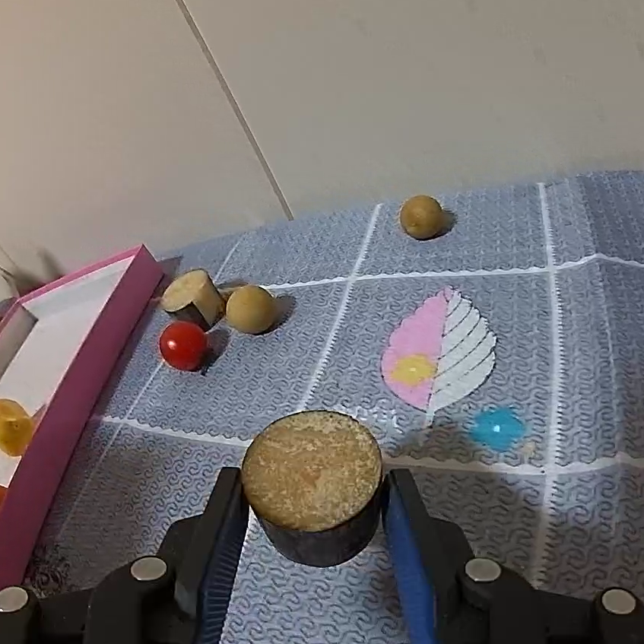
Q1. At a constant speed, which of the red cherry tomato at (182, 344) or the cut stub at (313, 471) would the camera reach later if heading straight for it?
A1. The red cherry tomato.

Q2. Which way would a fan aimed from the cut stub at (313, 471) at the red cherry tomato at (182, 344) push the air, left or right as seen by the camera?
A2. Left.

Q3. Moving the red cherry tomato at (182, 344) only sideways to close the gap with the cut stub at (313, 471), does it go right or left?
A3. Right.

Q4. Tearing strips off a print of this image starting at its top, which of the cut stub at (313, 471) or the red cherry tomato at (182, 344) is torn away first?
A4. The red cherry tomato.

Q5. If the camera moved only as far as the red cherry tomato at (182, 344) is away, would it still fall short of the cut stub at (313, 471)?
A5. No.

